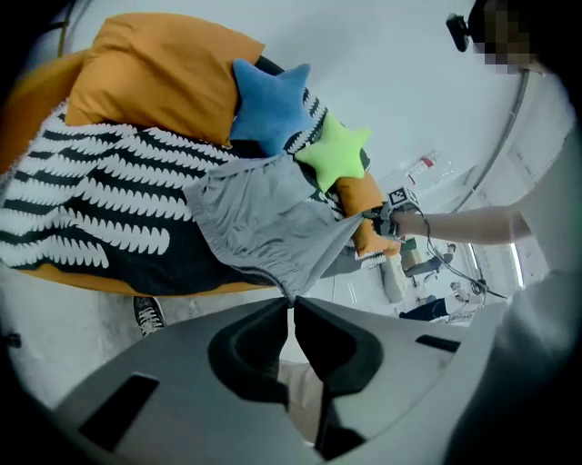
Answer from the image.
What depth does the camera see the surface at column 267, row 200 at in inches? The range from the camera to the surface at column 267, row 200 is 15.6in.
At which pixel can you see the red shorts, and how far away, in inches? I can't find the red shorts in this picture.
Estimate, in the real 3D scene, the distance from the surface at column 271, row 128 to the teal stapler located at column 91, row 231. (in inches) I can't spot any teal stapler.
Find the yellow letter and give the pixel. I don't see a yellow letter.
